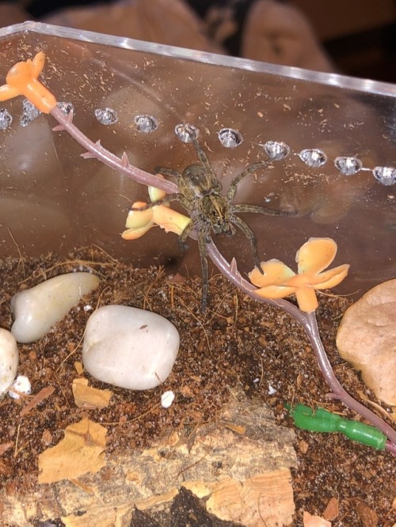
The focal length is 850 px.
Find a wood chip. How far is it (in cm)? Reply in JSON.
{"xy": [89, 395], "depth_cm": 29.2}
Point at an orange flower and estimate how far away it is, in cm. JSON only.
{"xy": [305, 275], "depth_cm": 28.5}
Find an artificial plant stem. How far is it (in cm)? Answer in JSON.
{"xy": [111, 157], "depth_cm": 28.4}
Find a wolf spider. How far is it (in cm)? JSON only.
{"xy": [210, 206], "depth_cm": 27.9}
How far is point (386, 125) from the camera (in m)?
0.254
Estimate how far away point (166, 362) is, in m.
0.288
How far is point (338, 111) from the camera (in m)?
0.255
